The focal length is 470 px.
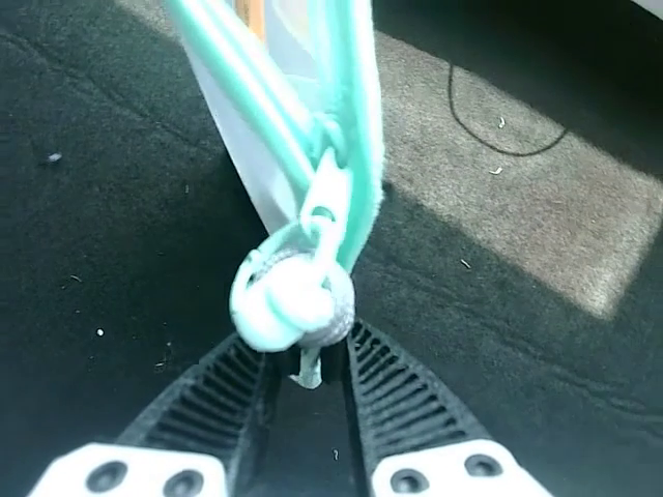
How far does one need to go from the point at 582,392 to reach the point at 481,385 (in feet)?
0.207

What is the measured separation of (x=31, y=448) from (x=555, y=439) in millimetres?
291

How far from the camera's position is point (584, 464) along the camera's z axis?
0.275 meters

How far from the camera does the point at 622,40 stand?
0.361 meters

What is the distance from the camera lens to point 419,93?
1.102ft

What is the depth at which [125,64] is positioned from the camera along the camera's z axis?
303mm

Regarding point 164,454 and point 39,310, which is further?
point 39,310

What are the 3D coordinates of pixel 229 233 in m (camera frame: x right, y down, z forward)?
(-0.059, -0.005, 0.284)

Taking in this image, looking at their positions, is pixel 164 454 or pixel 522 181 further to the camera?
pixel 522 181

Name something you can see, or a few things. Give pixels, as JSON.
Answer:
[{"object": "slider", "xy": [326, 191]}]

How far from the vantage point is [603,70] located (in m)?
0.353

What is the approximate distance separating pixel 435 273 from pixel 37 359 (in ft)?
0.770

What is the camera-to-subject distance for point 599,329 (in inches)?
11.75

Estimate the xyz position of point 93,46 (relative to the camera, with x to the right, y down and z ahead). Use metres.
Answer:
(-0.149, -0.125, 0.303)

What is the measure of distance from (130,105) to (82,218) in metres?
0.078

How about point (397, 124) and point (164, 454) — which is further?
point (397, 124)

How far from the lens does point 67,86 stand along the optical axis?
0.964 ft

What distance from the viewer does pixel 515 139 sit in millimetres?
331
